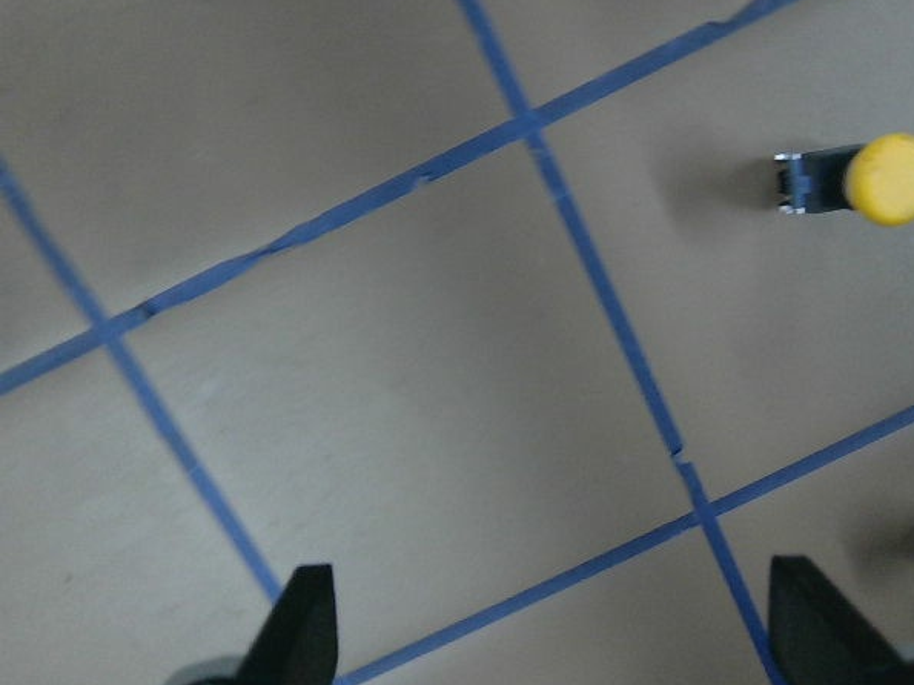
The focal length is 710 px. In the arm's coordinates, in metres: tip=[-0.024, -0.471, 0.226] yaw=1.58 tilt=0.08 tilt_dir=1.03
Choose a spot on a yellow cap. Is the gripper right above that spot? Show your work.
Yellow cap: pixel (893, 180)
Going straight down, the gripper lands at: (489, 361)
Gap right in the picture ≈ 0.189 m
Gap up in the picture ≈ 0.091 m
Picture right, in the arm's axes = (cos(yaw), sin(yaw)) = (cos(1.58), sin(1.58)) = (-0.009, 1.000)
Picture up, in the arm's axes = (-sin(yaw), cos(yaw)) = (-1.000, -0.009)
Move = gap right · picture right + gap up · picture up = 0.189 · (-0.009, 1.000) + 0.091 · (-1.000, -0.009) = (-0.093, 0.188) m
Goal = tip + move = (-0.024, -0.471) + (-0.093, 0.188) = (-0.117, -0.283) m
Length of the move = √((-0.093)² + 0.188²) = 0.210 m
Lined up (within 0.02 m)? 0.210 ≥ 0.02, so no
